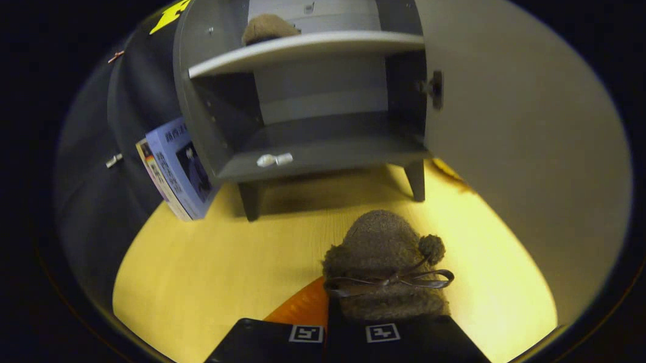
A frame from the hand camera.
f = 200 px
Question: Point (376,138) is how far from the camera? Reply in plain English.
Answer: The depth is 32.2cm.

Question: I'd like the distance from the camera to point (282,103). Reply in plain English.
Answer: It's about 48.1cm away.

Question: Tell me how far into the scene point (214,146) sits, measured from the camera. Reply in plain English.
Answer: Approximately 28.6cm.

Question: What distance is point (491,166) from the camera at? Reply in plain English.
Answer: Roughly 13.3cm from the viewpoint.

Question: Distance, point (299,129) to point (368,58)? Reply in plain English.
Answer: Best guess: 25.3cm.

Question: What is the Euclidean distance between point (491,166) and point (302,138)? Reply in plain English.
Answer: My estimate is 31.6cm.

